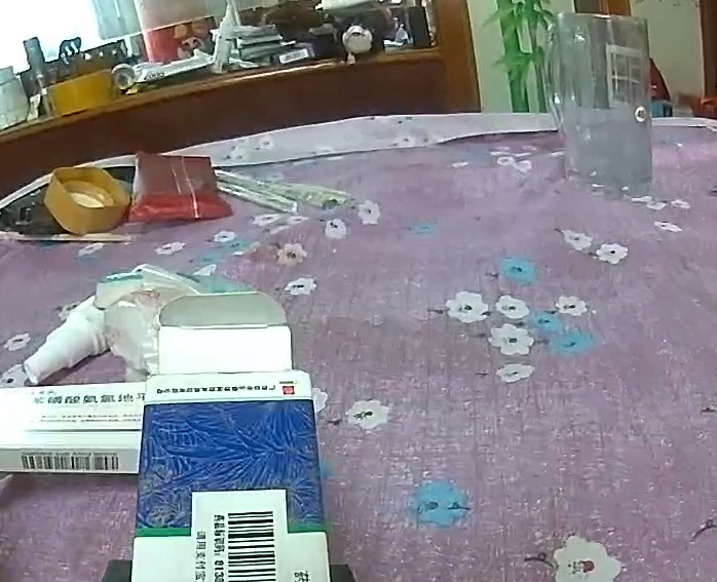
1. Which is closer: the spot at x=674, y=354, the spot at x=141, y=333?
A: the spot at x=141, y=333 B: the spot at x=674, y=354
A
2. Judging from the image, how far is the spot at x=272, y=502 from the spot at x=477, y=240?
A: 337 millimetres B: 516 millimetres C: 792 millimetres
A
3. How far off is the spot at x=223, y=143 from whoever took this picture?
A: 1217 millimetres B: 724 millimetres
B
4. please estimate depth for the spot at x=272, y=502
A: 173 millimetres B: 106 millimetres
B
5. Length of the straight line joining the spot at x=438, y=316 and the spot at x=674, y=354?
A: 71 millimetres B: 125 millimetres
B
